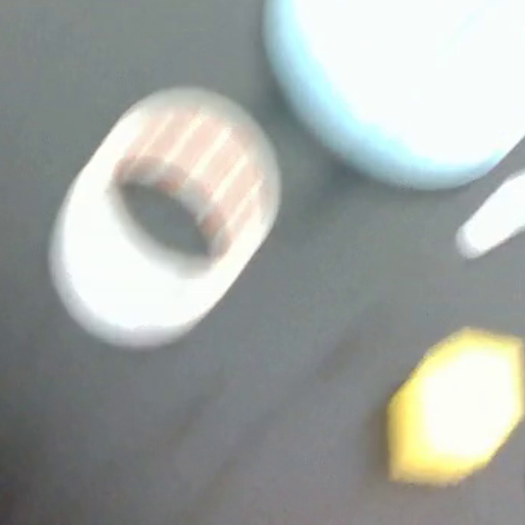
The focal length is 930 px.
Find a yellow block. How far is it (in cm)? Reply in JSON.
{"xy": [459, 408], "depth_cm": 47.4}
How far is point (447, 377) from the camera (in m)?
0.479
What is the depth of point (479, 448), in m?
0.486
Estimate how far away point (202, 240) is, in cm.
50.2
